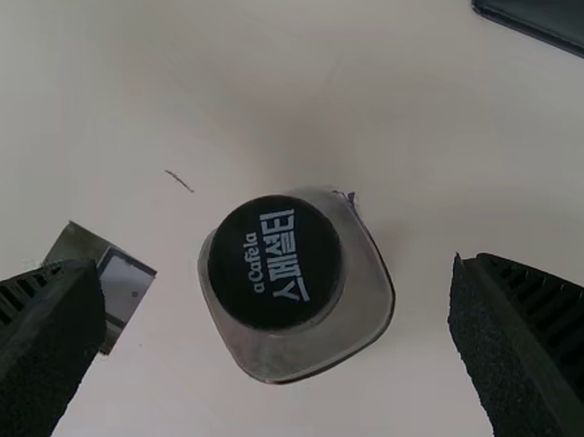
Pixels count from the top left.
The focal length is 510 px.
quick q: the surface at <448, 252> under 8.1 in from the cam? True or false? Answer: False
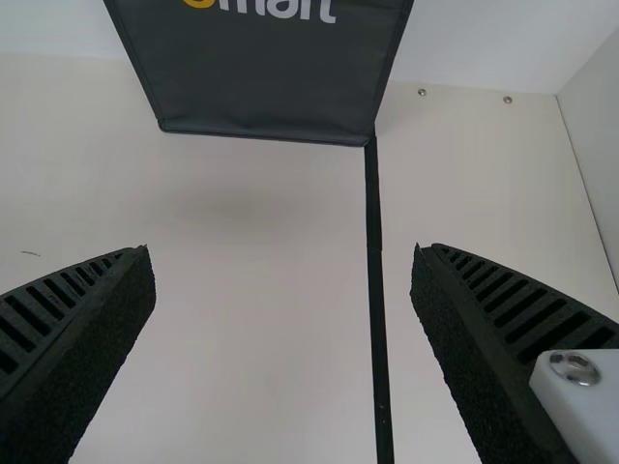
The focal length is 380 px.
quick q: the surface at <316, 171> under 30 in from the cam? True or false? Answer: True
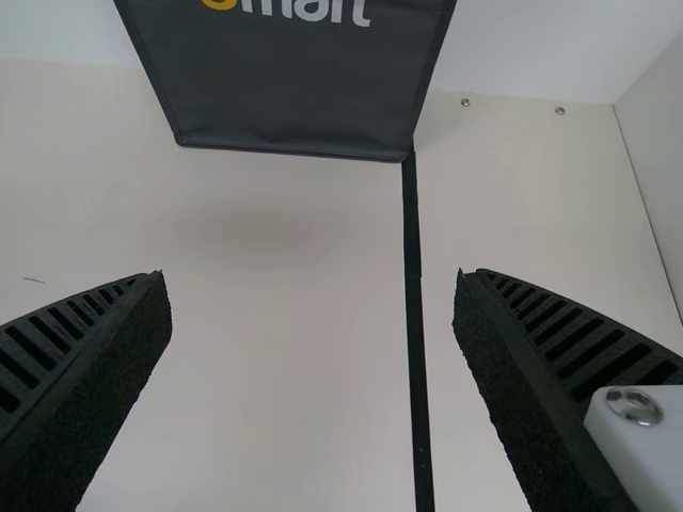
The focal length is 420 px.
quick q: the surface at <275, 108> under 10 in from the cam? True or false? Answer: False
